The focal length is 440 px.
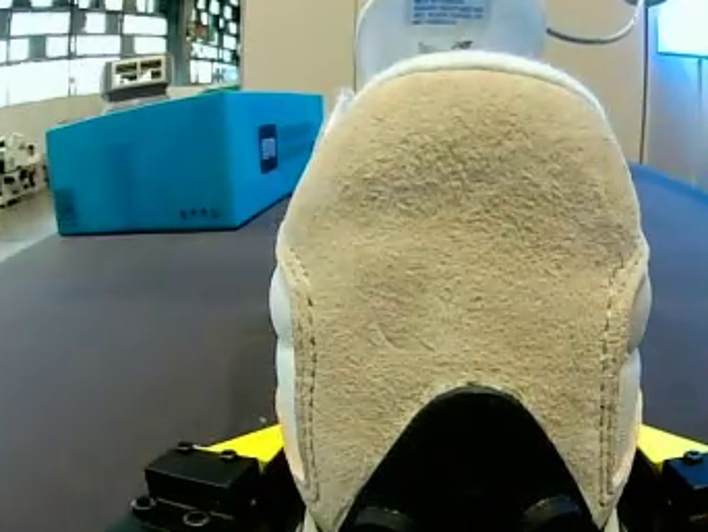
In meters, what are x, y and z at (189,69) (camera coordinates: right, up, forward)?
(-3.098, 3.356, 6.849)

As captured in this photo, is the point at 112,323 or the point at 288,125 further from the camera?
the point at 288,125

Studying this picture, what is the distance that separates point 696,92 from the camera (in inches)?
61.42

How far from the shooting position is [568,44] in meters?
1.747

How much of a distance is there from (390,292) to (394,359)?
10 mm

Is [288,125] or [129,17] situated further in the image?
[129,17]

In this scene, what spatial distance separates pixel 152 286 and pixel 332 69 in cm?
240.8

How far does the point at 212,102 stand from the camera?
1.307 ft

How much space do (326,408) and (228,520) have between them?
1.33 inches

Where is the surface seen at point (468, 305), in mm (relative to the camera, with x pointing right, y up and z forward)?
(16, -6, 59)

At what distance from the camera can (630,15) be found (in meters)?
1.562

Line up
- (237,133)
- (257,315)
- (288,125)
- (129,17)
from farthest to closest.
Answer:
(129,17) → (288,125) → (237,133) → (257,315)

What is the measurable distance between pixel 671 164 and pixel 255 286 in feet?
7.416

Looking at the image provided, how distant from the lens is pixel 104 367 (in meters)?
0.211

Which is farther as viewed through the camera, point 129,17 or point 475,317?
point 129,17

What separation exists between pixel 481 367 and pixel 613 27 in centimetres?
231.0

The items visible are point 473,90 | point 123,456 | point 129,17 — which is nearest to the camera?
point 473,90

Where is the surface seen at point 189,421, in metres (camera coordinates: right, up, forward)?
(-0.073, -0.064, 0.170)

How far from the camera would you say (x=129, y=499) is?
0.417ft

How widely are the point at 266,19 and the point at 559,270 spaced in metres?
2.915

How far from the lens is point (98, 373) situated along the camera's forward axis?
0.674 ft

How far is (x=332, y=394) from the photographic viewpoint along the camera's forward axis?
0.225ft

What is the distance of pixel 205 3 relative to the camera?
21.860 ft
